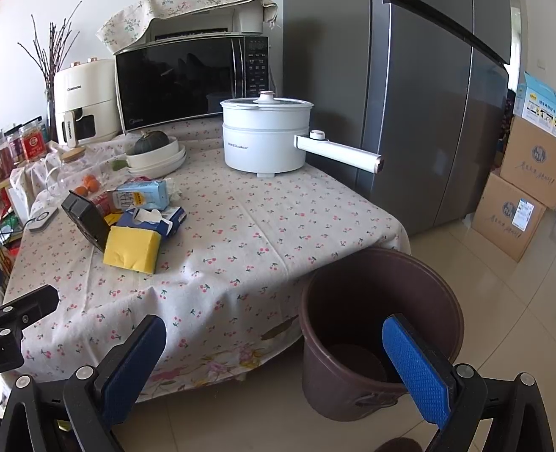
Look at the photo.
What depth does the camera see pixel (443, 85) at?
57.8 centimeters
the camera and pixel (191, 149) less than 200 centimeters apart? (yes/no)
Yes
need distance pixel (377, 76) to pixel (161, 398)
91.1 centimeters
